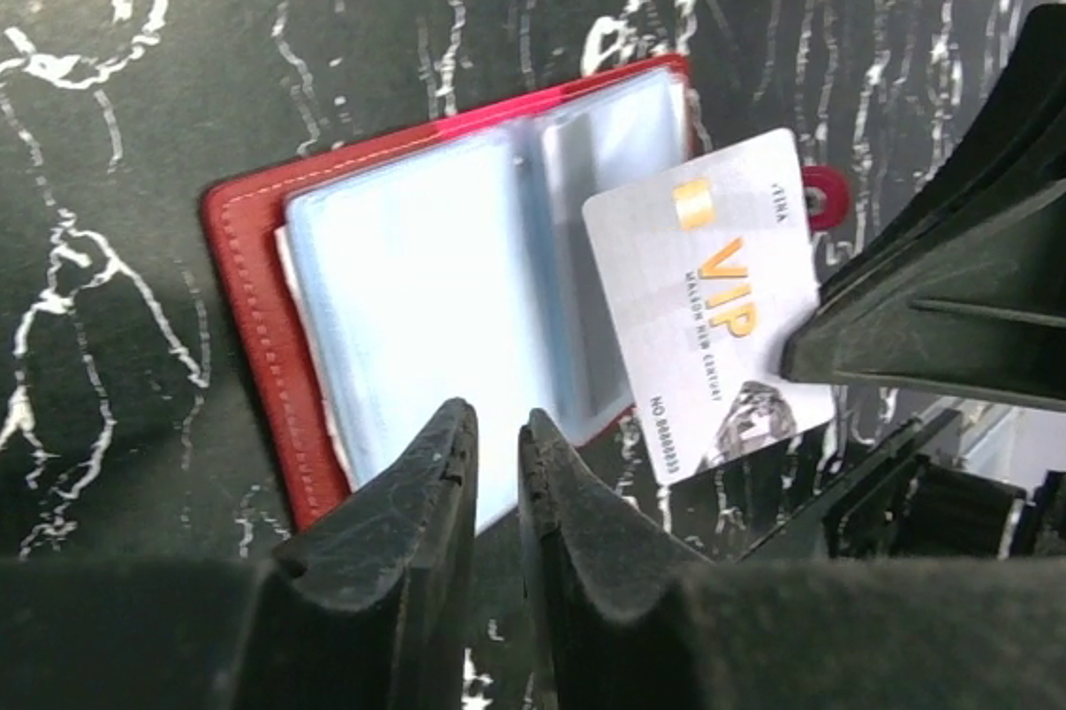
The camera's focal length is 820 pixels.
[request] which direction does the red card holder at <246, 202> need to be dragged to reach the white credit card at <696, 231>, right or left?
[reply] Right
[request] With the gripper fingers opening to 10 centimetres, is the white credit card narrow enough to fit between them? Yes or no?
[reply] Yes
